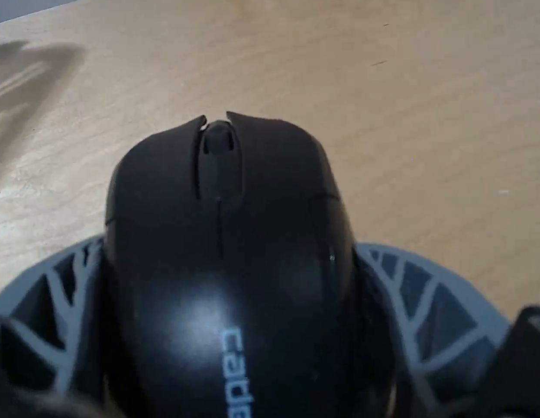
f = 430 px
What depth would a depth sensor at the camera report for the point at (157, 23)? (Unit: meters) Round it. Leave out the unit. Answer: 0.28
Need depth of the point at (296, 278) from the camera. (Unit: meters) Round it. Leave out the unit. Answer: 0.08
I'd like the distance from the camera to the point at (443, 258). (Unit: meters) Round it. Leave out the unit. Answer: 0.13
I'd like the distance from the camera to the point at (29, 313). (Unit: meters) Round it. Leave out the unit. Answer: 0.08
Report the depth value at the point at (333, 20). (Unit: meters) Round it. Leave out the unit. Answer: 0.26
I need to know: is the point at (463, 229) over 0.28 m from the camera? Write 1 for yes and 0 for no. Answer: 0
